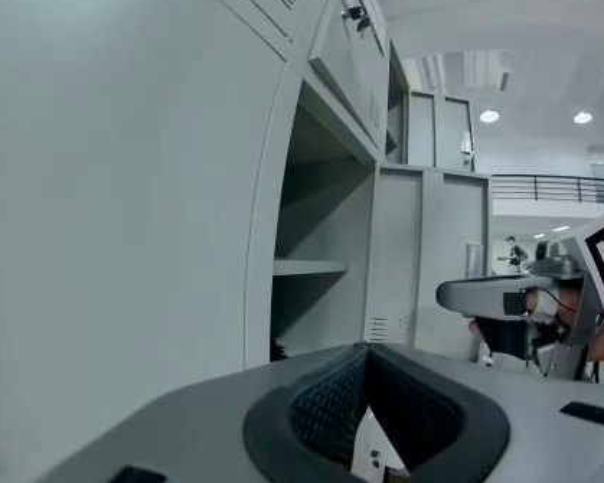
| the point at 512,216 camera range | 308 cm |
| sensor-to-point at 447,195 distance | 38 cm |
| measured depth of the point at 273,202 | 21 cm |
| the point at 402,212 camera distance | 41 cm |
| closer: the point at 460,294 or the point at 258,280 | the point at 460,294 |
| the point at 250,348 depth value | 19 cm |
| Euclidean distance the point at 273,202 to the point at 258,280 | 7 cm |
